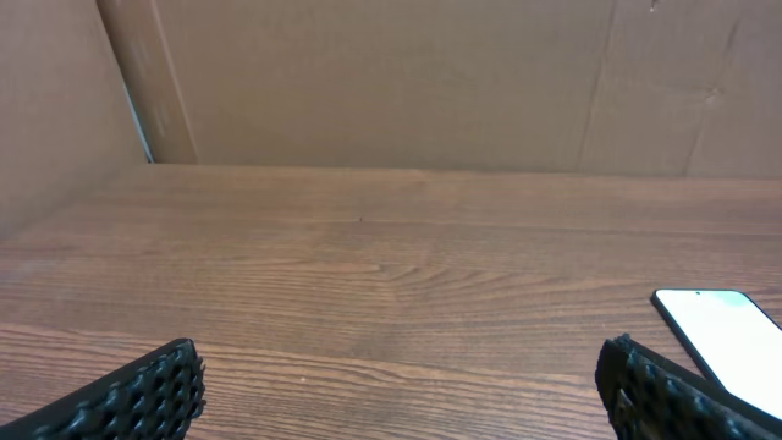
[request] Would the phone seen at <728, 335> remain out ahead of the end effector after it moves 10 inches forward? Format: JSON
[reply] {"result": false}
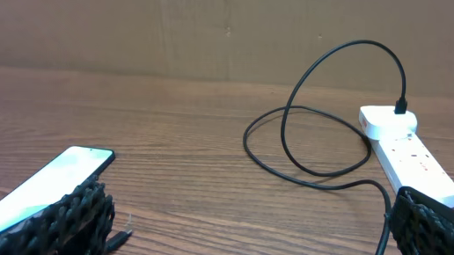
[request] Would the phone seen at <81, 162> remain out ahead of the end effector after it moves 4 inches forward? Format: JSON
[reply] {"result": true}
